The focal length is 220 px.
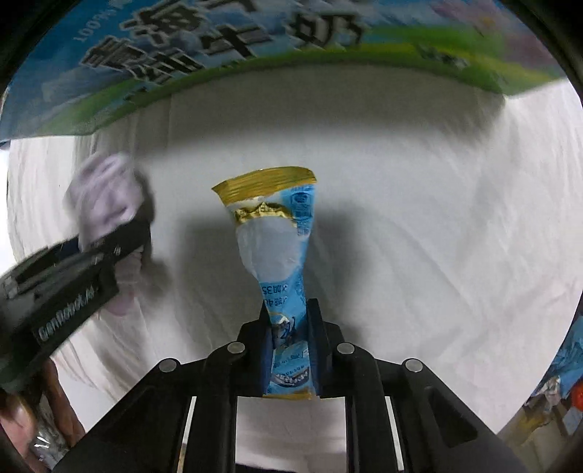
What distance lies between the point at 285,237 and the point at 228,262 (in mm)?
66

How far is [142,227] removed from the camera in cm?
13.1

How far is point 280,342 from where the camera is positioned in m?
0.093

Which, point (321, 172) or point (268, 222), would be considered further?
point (321, 172)

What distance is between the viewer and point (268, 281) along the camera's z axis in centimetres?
8.5

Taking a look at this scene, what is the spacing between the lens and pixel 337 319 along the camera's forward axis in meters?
0.124

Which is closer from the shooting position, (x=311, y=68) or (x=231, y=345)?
(x=231, y=345)

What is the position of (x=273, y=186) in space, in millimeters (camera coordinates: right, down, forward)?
(-6, -19, 74)

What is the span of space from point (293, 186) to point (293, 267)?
3.0cm

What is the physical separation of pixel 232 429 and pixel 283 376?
2.11 inches

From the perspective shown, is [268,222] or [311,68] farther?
[311,68]

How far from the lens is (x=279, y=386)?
9.2 cm

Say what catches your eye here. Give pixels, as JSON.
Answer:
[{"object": "cloth", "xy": [104, 193]}]

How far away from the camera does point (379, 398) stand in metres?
0.048

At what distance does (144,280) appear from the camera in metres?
0.148

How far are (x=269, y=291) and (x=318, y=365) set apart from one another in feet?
0.113

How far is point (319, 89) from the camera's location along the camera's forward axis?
0.343 ft

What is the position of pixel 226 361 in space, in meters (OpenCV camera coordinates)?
(-0.022, 0.040, 0.067)
